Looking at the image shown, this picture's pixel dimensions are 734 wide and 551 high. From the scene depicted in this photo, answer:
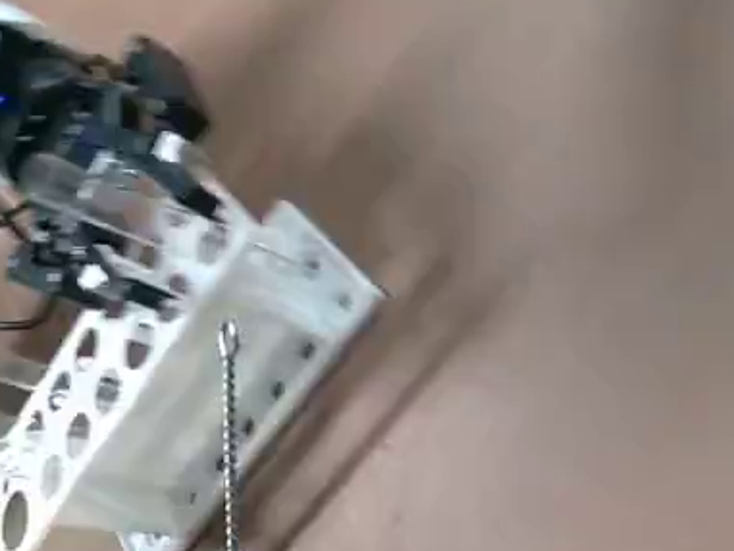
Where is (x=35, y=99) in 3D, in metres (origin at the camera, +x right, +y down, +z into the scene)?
(-0.135, -0.072, 0.295)

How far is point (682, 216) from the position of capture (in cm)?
30.4

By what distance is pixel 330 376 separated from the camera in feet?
1.264

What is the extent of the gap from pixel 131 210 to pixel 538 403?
18.7cm

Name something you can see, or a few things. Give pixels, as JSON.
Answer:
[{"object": "test tube brush", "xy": [230, 449]}]

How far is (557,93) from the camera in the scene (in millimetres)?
358

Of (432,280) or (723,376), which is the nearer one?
(723,376)

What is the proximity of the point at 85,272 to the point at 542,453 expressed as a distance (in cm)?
20.8

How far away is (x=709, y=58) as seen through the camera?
32.0 centimetres

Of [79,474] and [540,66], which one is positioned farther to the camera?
[540,66]

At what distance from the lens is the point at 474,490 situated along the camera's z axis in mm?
316

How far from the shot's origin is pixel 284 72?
49.8 cm

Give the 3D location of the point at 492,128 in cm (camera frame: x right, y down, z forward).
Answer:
(5.9, -7.0, 37.5)

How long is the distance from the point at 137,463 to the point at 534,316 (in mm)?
205

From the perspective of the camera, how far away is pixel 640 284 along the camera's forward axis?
30.5 cm

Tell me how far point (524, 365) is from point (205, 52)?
37.2 centimetres

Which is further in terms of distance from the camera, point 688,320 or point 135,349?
point 135,349

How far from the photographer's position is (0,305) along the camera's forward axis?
664 mm
